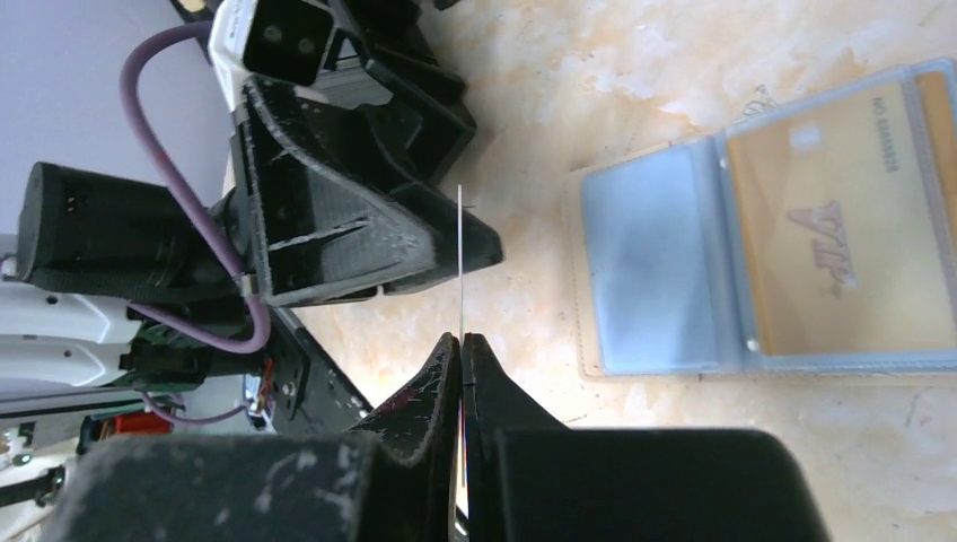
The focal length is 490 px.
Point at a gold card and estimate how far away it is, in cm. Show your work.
Pixel: (849, 277)
Edges: (819, 105), (861, 351)
Span in the image = sqrt((861 - 819)^2 + (351 - 105)^2) = 250 px
True span ≈ 8.4 cm
Depth = focal length * true span / span in the image = 490 * 8.4 / 250 = 16.5 cm
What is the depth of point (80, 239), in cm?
22.1
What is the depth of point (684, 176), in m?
0.204
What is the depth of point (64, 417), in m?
0.698
